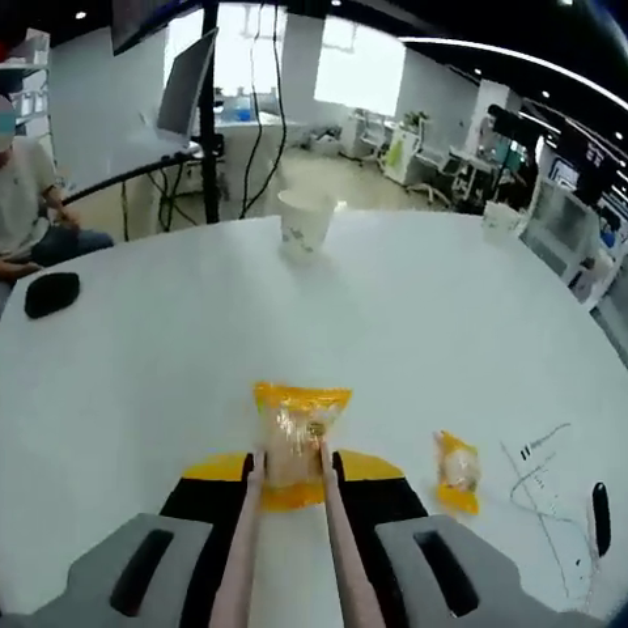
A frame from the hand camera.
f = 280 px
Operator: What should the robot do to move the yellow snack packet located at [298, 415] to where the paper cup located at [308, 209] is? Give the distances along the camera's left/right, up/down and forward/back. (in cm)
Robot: 1.4 centimeters to the right / 18.1 centimeters up / 17.6 centimeters forward
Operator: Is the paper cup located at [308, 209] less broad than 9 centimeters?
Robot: yes
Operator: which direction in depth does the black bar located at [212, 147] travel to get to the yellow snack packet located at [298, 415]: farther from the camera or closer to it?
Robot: closer
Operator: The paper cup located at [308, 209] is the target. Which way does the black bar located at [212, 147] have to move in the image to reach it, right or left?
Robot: right
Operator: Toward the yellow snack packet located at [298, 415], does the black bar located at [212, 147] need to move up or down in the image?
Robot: down
